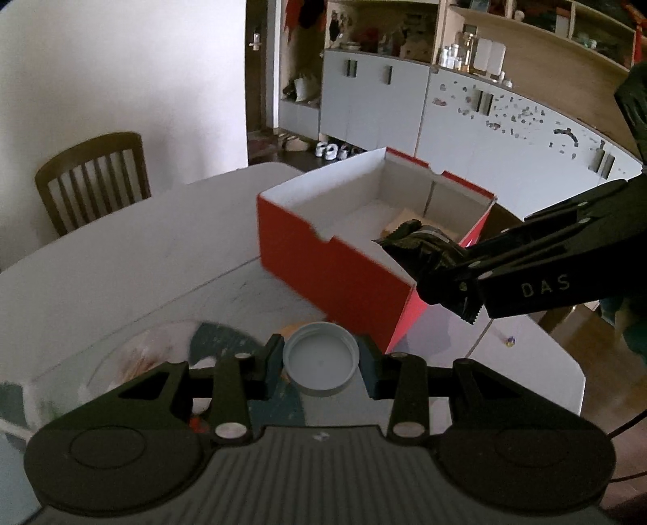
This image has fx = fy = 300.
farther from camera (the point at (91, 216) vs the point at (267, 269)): The point at (91, 216)
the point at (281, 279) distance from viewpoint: 15.3 inches
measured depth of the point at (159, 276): 14.9 inches
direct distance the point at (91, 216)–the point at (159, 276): 35.7 inches
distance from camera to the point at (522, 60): 48.6 inches
